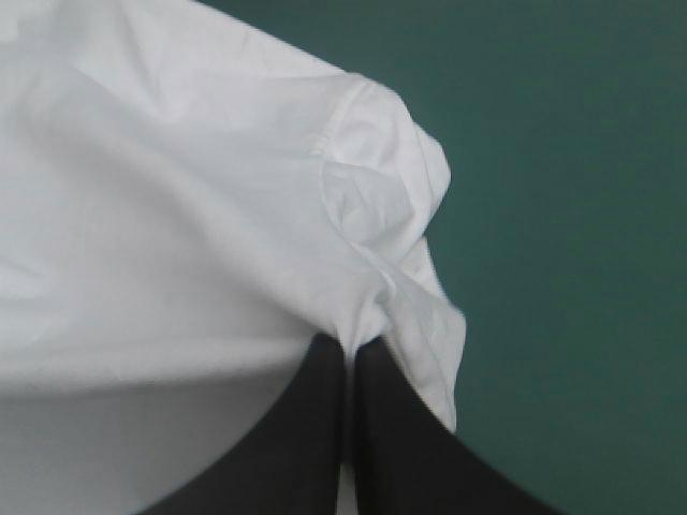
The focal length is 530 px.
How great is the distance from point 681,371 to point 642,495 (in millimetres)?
74

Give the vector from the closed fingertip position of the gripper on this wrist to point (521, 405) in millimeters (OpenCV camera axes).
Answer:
(102, 68, 188)

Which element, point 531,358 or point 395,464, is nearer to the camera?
point 395,464

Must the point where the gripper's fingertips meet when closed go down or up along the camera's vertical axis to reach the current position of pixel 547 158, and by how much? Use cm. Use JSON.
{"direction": "up", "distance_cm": 7.8}

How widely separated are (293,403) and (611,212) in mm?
296

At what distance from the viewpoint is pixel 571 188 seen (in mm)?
327

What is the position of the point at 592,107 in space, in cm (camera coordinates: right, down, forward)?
(15.6, -7.8, 33.4)

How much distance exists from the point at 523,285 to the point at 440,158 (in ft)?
0.302

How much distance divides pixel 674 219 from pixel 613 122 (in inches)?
2.72

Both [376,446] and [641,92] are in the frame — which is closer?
[376,446]

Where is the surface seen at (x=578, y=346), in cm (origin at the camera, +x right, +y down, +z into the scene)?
(13.9, 6.7, 31.5)

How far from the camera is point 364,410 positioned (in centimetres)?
8.9

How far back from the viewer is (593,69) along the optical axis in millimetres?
337

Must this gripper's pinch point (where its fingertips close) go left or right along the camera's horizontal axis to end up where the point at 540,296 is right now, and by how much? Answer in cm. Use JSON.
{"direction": "right", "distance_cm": 11.7}

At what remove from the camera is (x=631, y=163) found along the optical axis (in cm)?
32.9

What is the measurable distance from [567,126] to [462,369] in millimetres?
164

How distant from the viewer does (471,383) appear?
31.2cm

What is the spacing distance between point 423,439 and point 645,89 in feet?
1.097

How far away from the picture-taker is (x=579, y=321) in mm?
317

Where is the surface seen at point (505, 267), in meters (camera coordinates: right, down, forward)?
(0.098, 0.021, 0.322)

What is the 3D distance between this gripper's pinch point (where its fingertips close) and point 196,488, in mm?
61

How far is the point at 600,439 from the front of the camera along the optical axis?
1.007 ft

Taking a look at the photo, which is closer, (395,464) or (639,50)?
(395,464)

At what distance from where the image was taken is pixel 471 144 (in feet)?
1.089

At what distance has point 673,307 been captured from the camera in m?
0.317
